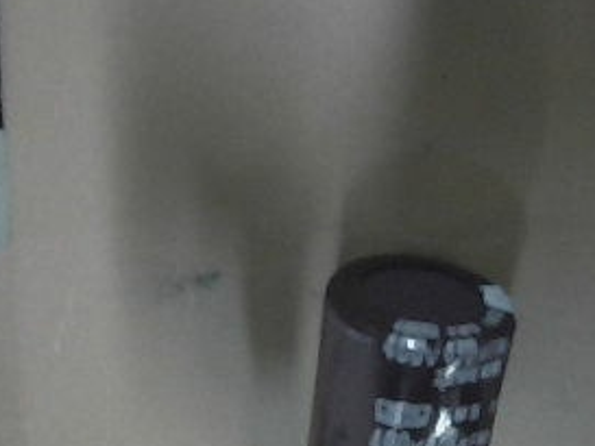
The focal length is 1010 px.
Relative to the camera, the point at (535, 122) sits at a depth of 155 mm.
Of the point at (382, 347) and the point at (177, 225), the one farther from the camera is the point at (177, 225).
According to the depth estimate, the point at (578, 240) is 161 mm from the camera.
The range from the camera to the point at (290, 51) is 159 mm.
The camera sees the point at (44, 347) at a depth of 188 mm.
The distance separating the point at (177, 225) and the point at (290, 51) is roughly 36 mm.
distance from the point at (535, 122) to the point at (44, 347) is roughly 97 mm
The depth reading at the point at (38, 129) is 172 mm.
